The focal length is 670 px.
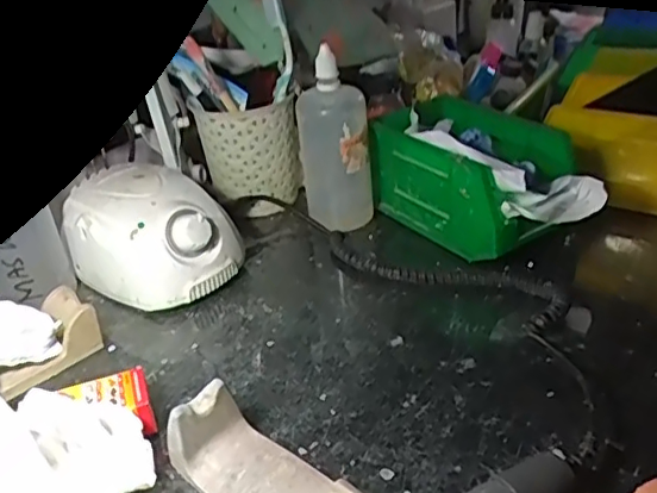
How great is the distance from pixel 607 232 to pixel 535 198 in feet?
0.429

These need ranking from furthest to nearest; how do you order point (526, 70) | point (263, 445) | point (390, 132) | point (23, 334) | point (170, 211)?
point (526, 70), point (390, 132), point (170, 211), point (23, 334), point (263, 445)

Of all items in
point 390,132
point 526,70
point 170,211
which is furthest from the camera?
point 526,70

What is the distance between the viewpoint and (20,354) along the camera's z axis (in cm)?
45.6

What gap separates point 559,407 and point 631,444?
4.2 cm

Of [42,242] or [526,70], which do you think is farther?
[526,70]

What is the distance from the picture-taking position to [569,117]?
59.4 cm

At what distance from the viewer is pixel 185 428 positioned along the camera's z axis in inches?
14.41

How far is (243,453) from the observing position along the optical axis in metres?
0.379

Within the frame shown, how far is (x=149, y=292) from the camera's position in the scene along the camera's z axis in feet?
1.681

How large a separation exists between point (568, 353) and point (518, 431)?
0.080m

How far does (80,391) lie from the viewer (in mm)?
413

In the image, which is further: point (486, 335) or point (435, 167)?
point (435, 167)

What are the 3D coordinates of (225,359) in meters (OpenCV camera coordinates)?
(-0.072, 0.079, 0.471)

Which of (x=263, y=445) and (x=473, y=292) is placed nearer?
(x=263, y=445)

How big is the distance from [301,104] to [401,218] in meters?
0.137

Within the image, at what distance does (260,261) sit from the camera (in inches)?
22.78

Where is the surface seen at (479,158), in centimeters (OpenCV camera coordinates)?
(11.5, -6.7, 51.0)

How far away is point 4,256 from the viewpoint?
0.506 meters

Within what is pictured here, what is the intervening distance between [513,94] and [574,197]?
0.743ft

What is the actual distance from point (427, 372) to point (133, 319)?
23.4 cm

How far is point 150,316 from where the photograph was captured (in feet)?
1.720

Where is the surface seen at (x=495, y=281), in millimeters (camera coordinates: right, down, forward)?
(127, 27, 508)
